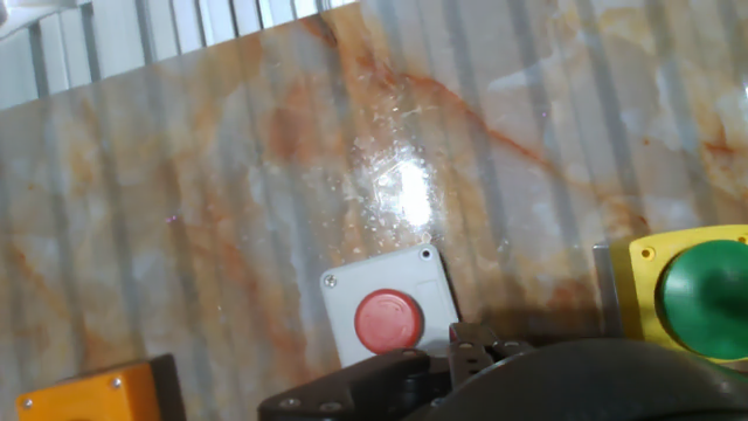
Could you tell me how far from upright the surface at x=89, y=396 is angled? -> 88°
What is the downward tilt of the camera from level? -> 82°
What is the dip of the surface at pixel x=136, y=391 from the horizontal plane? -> 88°
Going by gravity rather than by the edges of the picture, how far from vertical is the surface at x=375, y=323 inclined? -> 89°
